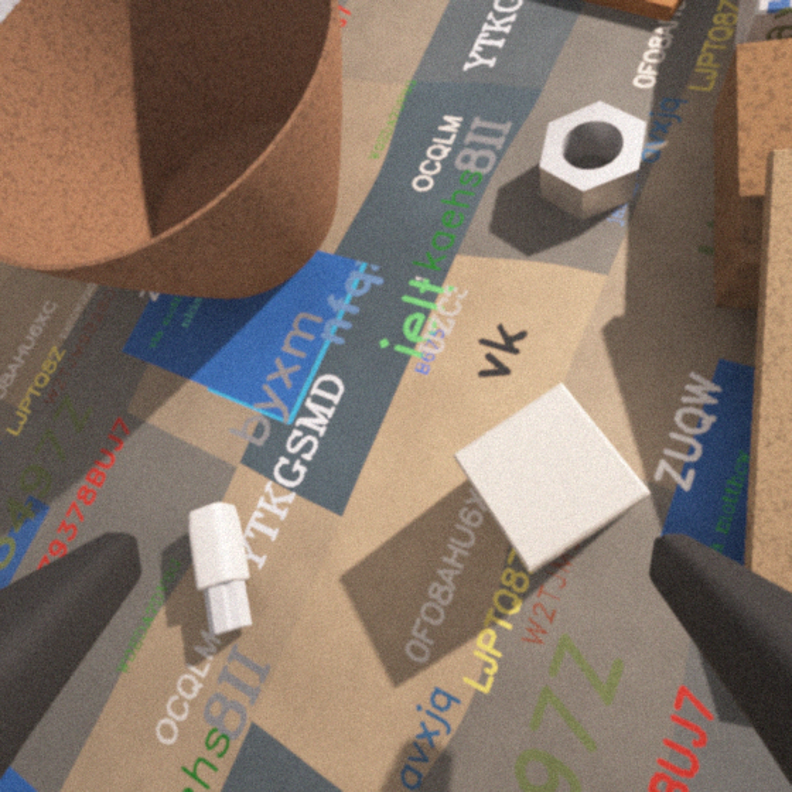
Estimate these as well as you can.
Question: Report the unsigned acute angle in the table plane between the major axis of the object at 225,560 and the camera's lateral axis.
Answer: 73 deg

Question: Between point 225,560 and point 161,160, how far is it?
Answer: 18.2 centimeters

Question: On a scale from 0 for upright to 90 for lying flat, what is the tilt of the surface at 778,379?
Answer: 76 deg

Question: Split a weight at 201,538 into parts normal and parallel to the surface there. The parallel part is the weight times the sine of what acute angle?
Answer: 0 deg

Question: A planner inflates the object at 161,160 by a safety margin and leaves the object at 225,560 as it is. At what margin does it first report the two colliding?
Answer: 7.5 centimeters

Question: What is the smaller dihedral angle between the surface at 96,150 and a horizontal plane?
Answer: 67 deg

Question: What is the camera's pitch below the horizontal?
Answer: 66 deg

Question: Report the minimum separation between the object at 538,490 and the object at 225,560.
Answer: 8.4 centimeters

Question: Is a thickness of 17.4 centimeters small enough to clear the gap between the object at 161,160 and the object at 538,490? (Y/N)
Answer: N

